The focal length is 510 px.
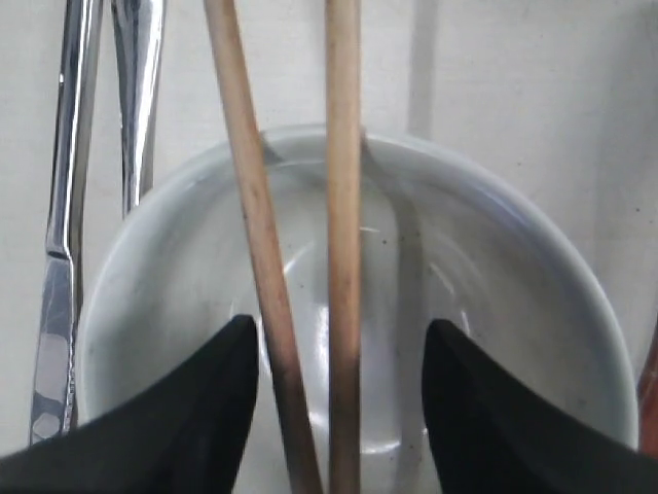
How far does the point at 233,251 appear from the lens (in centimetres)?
15.7

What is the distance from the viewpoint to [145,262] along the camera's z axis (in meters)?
0.132

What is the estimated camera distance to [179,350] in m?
0.158

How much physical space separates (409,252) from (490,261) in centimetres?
2.8

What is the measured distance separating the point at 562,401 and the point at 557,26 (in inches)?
4.03

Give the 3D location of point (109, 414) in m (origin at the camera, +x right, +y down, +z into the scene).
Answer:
(-0.032, 0.027, 0.074)

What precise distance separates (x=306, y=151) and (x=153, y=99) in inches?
3.34

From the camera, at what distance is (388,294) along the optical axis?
0.536 feet

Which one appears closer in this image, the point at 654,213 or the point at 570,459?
the point at 570,459

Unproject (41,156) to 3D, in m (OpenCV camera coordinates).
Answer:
(-0.106, -0.026, 0.190)

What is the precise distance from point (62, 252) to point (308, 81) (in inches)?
4.41

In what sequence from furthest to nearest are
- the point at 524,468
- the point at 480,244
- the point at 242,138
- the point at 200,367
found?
the point at 480,244 → the point at 242,138 → the point at 200,367 → the point at 524,468

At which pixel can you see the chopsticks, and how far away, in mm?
[344,206], 108 mm

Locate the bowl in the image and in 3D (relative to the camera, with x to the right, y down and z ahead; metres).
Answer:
(494, 268), at (0.045, 0.011, 0.139)

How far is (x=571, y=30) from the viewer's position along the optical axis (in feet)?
0.478

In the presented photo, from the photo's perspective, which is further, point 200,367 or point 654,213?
point 654,213

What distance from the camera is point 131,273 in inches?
5.10

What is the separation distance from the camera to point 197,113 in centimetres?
17.4

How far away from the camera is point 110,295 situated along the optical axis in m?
0.129
